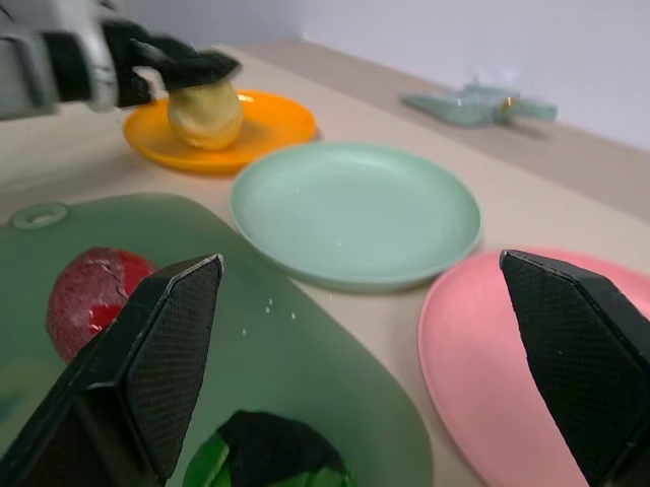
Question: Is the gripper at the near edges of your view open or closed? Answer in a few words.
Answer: It is open.

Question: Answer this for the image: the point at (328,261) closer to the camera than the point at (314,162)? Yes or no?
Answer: yes

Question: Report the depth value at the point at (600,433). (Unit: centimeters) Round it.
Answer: 7 centimetres

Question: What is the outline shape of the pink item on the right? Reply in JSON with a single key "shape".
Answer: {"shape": "round"}

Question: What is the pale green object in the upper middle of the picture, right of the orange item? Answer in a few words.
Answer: An empty plate.

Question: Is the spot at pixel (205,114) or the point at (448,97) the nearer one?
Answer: the spot at pixel (205,114)

